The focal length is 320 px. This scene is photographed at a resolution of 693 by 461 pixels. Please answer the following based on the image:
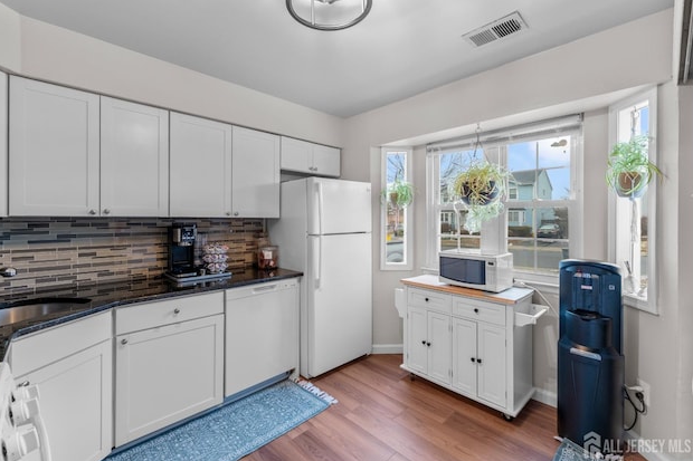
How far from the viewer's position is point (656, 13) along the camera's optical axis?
1.79m

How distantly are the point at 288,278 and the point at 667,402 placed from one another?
2.58m

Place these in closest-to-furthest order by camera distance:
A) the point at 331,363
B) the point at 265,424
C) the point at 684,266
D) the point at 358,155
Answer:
the point at 684,266
the point at 265,424
the point at 331,363
the point at 358,155

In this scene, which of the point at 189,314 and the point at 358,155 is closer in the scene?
the point at 189,314

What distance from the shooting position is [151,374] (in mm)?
1996

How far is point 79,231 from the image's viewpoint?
7.32ft

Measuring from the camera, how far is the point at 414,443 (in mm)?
2042

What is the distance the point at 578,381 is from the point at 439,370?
0.95m

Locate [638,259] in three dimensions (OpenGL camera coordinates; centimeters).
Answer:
(192, -19, -210)

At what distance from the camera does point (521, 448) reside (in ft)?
6.53

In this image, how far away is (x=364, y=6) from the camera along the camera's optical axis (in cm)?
166

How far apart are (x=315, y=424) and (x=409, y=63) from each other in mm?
2711

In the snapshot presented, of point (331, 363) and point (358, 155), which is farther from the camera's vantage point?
point (358, 155)

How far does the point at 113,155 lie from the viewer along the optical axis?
2.13m

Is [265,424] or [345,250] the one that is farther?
[345,250]

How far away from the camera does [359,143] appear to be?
3473 millimetres

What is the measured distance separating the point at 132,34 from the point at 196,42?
373 millimetres

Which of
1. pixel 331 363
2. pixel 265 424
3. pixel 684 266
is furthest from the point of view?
pixel 331 363

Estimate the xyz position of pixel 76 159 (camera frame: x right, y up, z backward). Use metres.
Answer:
(-1.71, 0.45, -1.99)

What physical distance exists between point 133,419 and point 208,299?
0.80 m

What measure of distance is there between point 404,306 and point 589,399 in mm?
1371

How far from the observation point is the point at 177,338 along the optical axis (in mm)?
2094

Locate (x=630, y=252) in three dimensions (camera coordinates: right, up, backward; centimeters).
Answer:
(190, -15, -213)
